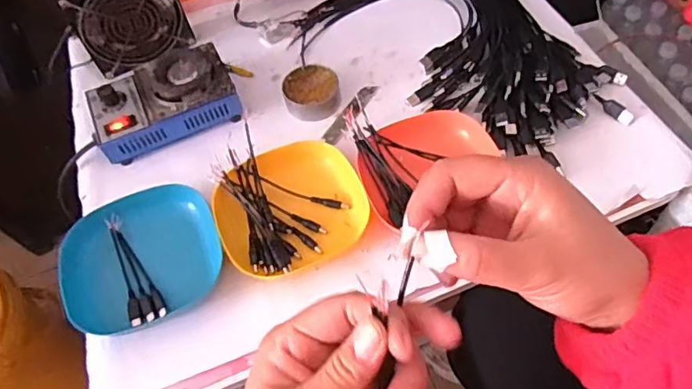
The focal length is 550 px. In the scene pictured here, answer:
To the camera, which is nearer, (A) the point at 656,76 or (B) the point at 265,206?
(B) the point at 265,206

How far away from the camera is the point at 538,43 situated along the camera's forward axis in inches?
24.60

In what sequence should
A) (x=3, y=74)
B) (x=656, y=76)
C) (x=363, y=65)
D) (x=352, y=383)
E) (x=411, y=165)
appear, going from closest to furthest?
(x=352, y=383) < (x=411, y=165) < (x=363, y=65) < (x=3, y=74) < (x=656, y=76)

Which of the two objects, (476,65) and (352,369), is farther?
(476,65)

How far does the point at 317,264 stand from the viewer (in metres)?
0.53

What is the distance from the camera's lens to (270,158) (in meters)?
0.58

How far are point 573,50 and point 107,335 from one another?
22.56 inches

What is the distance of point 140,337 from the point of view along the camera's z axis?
512 mm

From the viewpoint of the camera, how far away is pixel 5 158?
0.86m

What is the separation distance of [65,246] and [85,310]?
70mm

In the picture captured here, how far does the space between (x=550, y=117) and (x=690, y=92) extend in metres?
0.58

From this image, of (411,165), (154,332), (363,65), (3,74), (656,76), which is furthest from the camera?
(656,76)

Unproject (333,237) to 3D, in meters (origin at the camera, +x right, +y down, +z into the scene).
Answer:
(-0.011, 0.042, 0.544)

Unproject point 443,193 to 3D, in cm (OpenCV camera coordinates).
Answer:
(4.7, -0.1, 26.1)

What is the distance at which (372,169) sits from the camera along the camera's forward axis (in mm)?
560

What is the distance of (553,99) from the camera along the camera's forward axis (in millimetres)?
573

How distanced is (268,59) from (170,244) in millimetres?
268

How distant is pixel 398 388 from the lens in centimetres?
25.7

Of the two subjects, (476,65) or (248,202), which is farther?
(476,65)

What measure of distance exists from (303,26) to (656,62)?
0.71 metres

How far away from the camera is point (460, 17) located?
2.272ft

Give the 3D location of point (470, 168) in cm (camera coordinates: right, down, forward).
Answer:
(6.1, -1.3, 26.2)

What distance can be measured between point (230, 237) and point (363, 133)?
16.6 centimetres
